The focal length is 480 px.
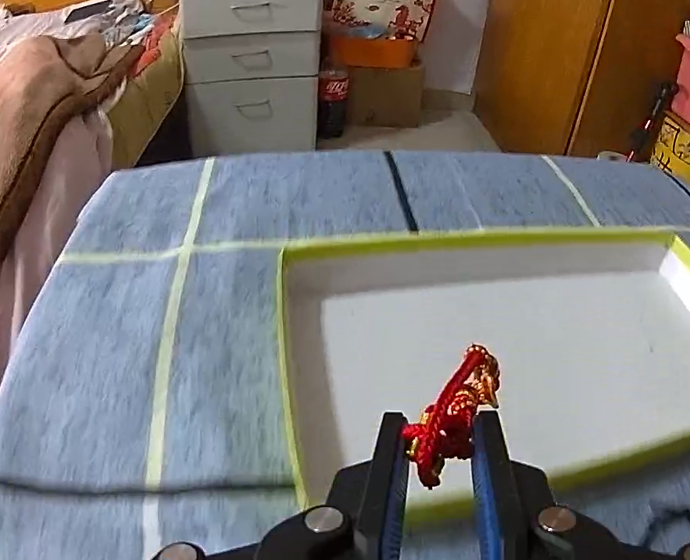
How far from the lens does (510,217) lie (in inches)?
13.65

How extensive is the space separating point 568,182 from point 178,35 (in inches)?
46.94

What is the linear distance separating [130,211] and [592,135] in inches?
42.99

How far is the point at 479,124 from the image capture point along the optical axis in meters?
1.725

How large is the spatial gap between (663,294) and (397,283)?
0.193 m

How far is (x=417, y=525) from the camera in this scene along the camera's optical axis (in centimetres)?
17.6

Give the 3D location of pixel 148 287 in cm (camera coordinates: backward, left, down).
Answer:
(-28.4, 12.4, 0.4)

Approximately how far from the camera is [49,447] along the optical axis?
0.196 m

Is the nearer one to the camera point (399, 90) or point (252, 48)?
point (252, 48)

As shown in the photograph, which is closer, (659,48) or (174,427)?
(174,427)

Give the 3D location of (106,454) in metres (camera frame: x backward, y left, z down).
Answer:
(-0.198, 0.117, 0.079)

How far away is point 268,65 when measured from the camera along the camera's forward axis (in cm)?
123.8

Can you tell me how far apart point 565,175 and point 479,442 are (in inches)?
14.83

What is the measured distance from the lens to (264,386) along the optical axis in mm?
232

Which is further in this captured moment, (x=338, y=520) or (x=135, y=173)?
(x=135, y=173)

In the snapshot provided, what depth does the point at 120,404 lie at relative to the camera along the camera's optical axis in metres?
0.220

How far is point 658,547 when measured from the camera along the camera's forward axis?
0.158m
